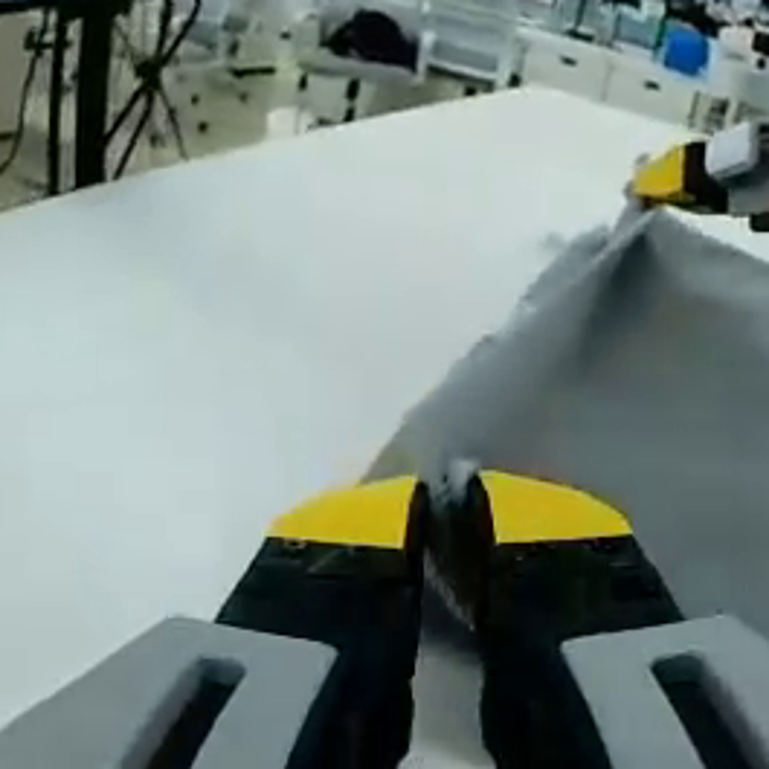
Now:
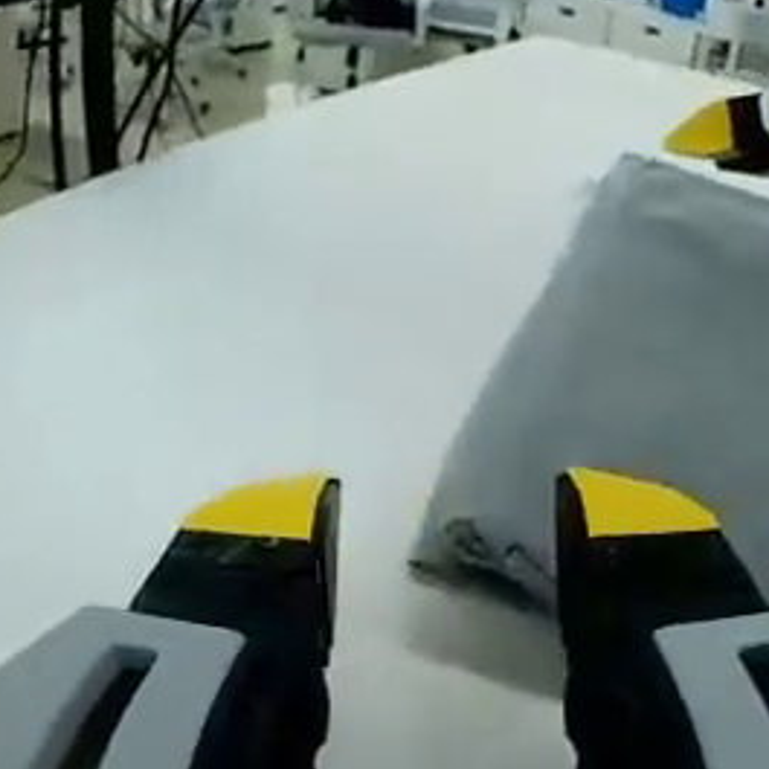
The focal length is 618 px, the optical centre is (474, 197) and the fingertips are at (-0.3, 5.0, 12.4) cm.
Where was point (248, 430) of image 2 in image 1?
[197, 441]
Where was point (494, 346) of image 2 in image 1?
[437, 381]
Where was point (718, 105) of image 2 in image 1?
[677, 150]
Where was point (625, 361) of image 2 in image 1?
[563, 403]
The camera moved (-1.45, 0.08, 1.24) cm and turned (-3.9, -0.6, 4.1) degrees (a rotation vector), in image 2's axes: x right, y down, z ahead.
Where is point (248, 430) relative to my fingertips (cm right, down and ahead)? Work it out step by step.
In image 1: (197, 441)
Lens distortion: too large to triangulate
Depth ≈ 16.2 cm
Right of the camera ≈ -6.6 cm
Down from the camera ≈ 6.8 cm
Offset = (right, down, depth) - fingertips = (-6.6, 6.8, 16.2) - (-0.3, 5.0, 12.4) = (-6.3, 1.8, 3.8) cm
Is that point where the fingertips would close? no
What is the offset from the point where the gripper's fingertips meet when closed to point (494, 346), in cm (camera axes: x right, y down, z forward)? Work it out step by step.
In image 1: (437, 381)
Lens distortion: small
Corrected for the turn = (437, 381) rotated by (3.9, 0.6, -4.1) degrees = (456, 338)
Disparity in x = 456 - 494 = -38 px
Pixels from centre = 456 - 474 = -18 px
Depth = (focal length × move right - pixels from centre × move ahead) / disparity = (618 × (-1.45) - (-18) × 1.24) / (-38) = (-896.1 - (-22.32)) / (-38) = -873.78 / (-38) = 23.0 cm
Right of the camera ≈ 0.8 cm
Down from the camera ≈ 5.7 cm
Offset = (right, down, depth) - fingertips = (0.8, 5.7, 23.0) - (-0.3, 5.0, 12.4) = (1.1, 0.7, 10.6) cm
Is that point where the fingertips would close? no
